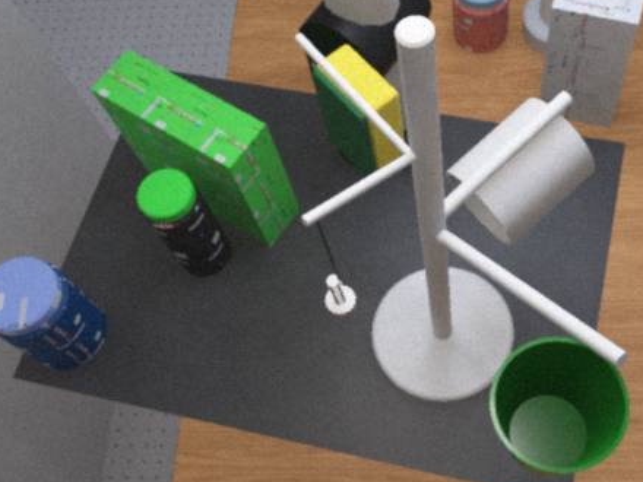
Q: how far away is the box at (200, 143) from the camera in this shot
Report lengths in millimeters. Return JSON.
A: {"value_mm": 831}
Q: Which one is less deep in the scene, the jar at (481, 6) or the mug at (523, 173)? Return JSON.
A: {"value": "mug"}
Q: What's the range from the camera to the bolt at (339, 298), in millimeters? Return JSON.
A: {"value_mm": 631}
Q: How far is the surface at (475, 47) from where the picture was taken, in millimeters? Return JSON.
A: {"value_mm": 1032}
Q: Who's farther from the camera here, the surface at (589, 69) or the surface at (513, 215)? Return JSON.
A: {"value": "surface at (589, 69)"}
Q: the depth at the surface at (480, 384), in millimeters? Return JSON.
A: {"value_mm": 845}
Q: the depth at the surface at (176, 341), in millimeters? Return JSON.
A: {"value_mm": 940}
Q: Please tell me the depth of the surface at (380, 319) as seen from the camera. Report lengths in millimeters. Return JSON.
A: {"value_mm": 896}
